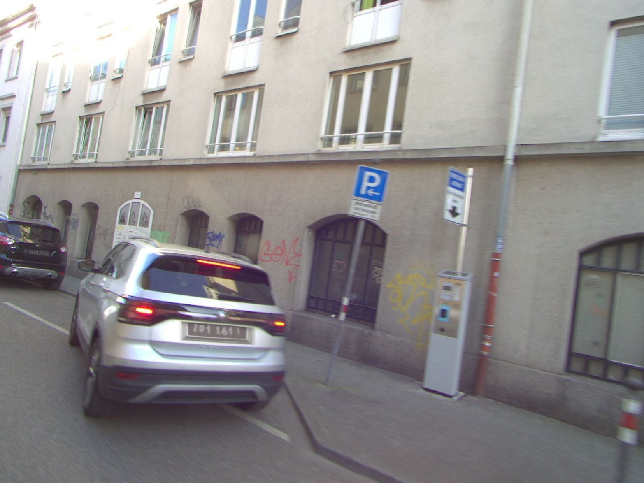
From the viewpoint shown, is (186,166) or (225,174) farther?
(186,166)

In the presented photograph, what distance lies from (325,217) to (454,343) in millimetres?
3290

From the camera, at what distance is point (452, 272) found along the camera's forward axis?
21.0ft

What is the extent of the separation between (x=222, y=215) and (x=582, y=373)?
723 cm

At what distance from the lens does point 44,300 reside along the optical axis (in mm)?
8407

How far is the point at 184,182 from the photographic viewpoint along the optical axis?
10176 millimetres

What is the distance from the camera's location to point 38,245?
926cm

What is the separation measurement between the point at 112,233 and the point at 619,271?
11747 millimetres

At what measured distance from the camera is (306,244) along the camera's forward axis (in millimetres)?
8039

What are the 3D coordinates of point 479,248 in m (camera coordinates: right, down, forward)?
(2.35, 0.10, 6.24)

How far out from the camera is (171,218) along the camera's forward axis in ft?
33.7

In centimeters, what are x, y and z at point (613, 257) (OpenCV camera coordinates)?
(386, 21, 560)

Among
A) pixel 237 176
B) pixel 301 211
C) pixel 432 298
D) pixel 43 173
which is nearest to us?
pixel 432 298

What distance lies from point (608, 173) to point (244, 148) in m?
7.05

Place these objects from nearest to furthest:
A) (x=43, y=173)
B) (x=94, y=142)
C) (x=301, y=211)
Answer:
(x=301, y=211)
(x=94, y=142)
(x=43, y=173)

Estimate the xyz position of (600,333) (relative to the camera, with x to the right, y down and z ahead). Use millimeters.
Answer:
(3687, 1176, 5575)

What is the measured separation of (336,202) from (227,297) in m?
4.49

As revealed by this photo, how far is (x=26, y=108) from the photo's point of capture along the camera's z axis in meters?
16.0

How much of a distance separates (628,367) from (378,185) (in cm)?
382

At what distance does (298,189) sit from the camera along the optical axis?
26.9 feet

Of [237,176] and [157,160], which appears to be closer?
[237,176]

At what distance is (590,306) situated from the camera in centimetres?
563

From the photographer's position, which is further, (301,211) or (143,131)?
(143,131)
